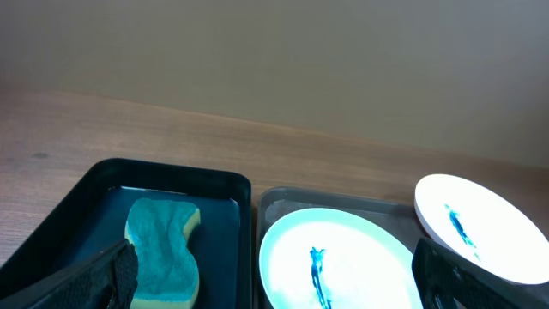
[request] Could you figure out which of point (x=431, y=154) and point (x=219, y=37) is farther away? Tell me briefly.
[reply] Comparing point (x=219, y=37) and point (x=431, y=154), the more distant object is point (x=431, y=154).
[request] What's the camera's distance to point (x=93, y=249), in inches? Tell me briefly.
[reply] Measured from the camera, point (x=93, y=249) is 10.8 inches away.
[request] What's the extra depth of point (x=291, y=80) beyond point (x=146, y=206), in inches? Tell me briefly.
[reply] Compared with point (x=146, y=206), point (x=291, y=80) is farther from the lens by 11.2 inches.
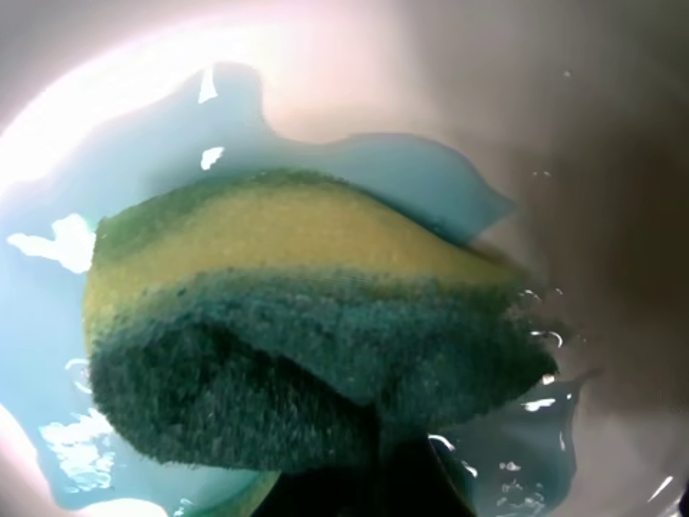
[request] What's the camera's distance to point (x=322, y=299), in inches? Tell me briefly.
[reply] Measured from the camera, point (x=322, y=299) is 2.9 inches away.
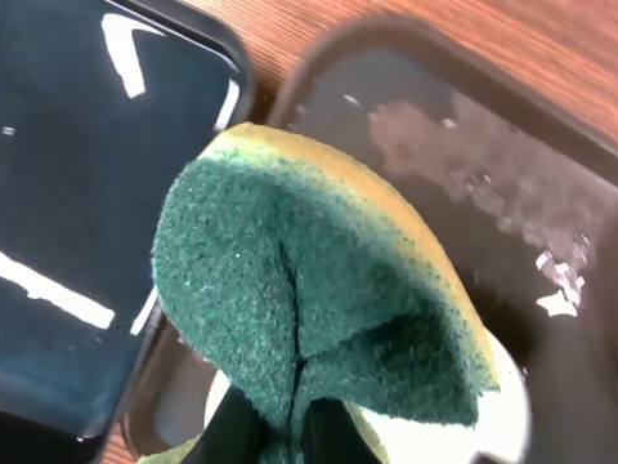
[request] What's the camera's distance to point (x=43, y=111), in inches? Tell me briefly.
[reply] Measured from the camera, point (x=43, y=111) is 8.1 inches away.
